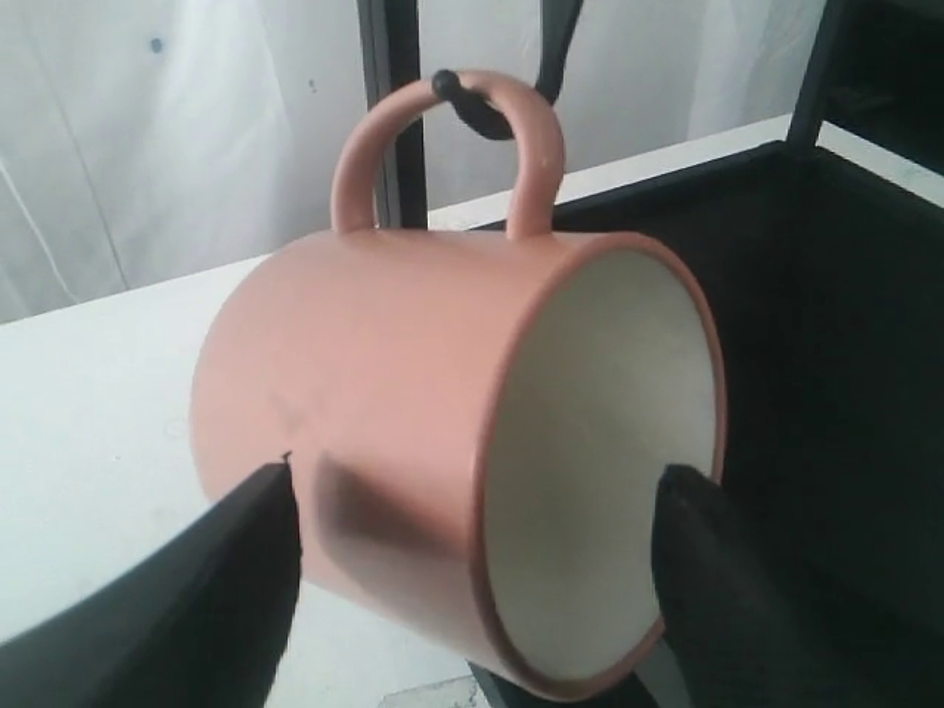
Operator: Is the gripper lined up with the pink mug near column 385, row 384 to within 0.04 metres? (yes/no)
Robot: Yes
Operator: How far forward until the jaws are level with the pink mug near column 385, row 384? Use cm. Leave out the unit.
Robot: 0.8
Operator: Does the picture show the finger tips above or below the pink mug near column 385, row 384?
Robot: Below
